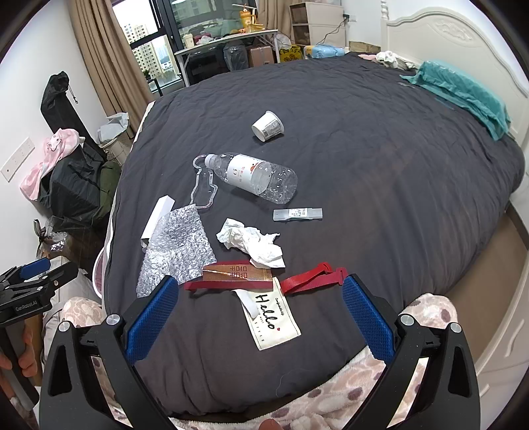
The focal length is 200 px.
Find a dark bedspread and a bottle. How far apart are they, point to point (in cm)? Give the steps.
Dark bedspread: pixel (412, 184), depth ≈ 34.1 cm
Bottle: pixel (274, 182), depth ≈ 32.2 cm
Gap across the image ≈ 30.2 cm
Depth gap = 34.1 − 32.2 = 1.9 cm
Total distance = √(gap across the image² + depth gap²) = √(30.2² + 1.9²) = 30.3 cm
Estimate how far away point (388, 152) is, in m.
0.405
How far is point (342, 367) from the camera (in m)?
0.204
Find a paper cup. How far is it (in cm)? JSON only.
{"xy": [268, 126], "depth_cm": 45.2}
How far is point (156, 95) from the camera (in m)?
2.575
